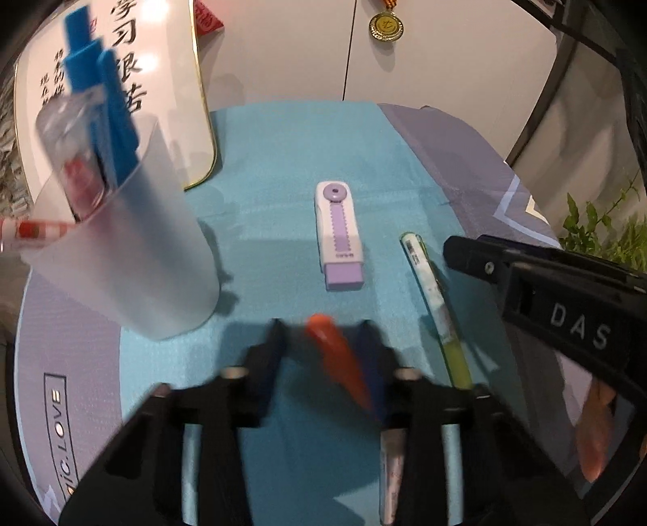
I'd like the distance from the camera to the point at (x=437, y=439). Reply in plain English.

4.7 cm or so.

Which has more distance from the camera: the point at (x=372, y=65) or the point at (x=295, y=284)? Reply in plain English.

The more distant is the point at (x=372, y=65).

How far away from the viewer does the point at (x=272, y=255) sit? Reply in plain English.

Somewhere near 15.0 cm.

